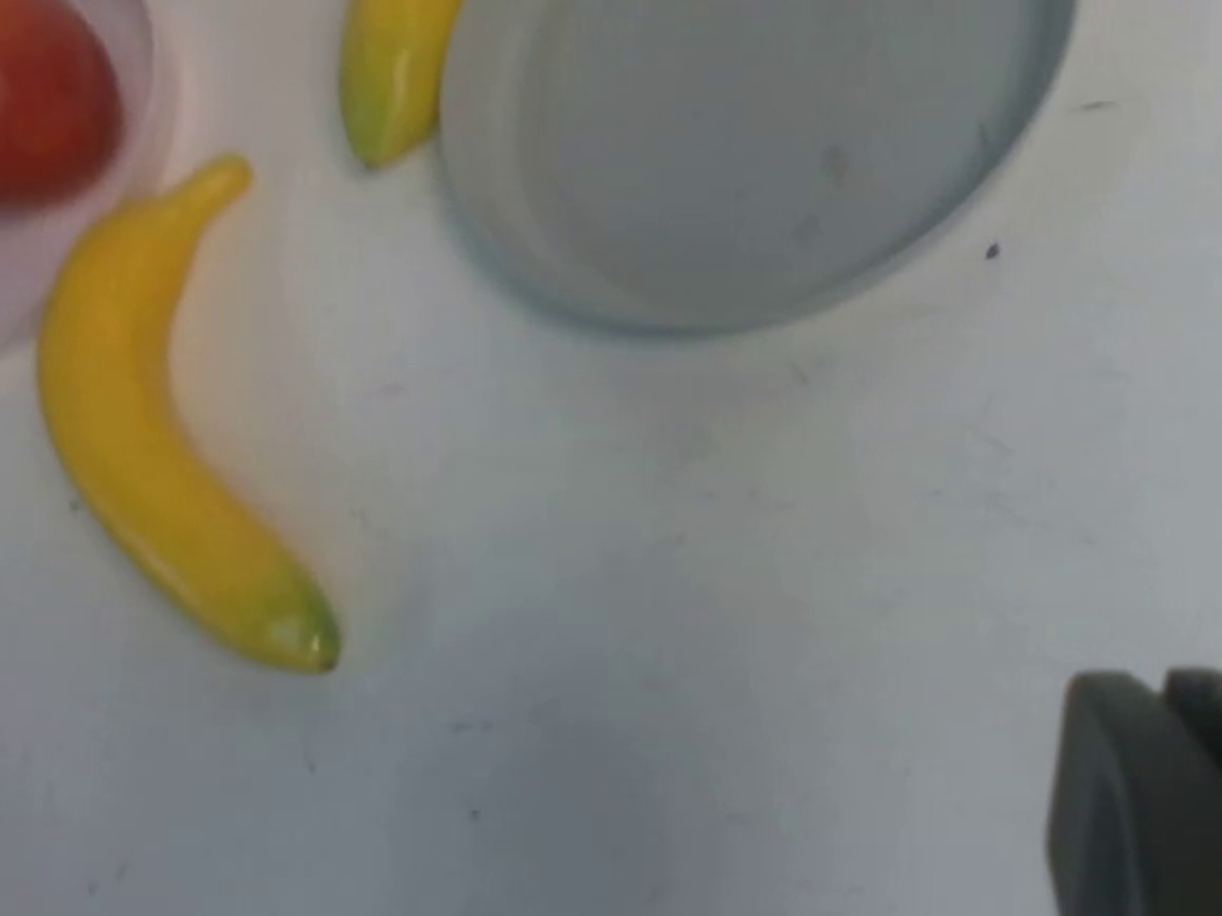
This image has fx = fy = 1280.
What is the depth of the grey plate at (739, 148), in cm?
40.0
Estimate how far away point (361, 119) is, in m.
0.407
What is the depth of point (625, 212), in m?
0.387
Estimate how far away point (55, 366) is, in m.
0.398
